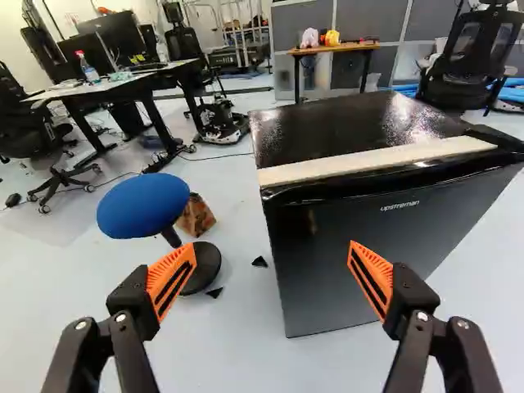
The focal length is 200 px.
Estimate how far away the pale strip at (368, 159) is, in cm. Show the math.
Real size ≈ 40.4 cm
Edges: (259, 178), (483, 141)
Apparent size = √((483 − 259)² + (178 − 141)²) = 227 px
Depth = focal length × real size / apparent size = 200 × 40.4 / 227 = 35.6 cm
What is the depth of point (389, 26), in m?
2.250
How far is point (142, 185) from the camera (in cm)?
67.6
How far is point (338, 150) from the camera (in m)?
0.361
